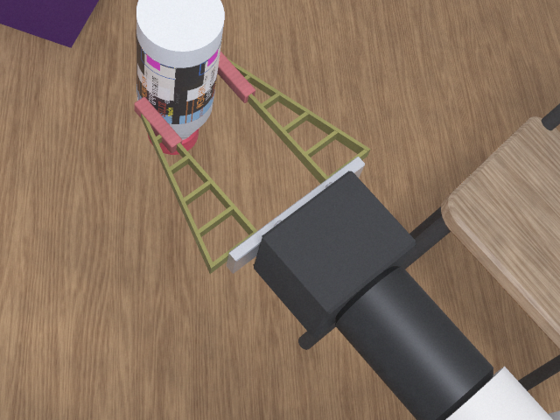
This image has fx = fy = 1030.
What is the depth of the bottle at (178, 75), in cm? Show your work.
Real span ≈ 4.1 cm
Edge pixels: (136, 75), (216, 75)
Span in pixels = 216 - 136 = 80 px
Depth = focal length * real span / span in pixels = 1030 * 4.1 / 80 = 52.8 cm
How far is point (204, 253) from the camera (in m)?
0.507
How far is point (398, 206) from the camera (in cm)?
226.0
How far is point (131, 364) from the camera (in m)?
1.679
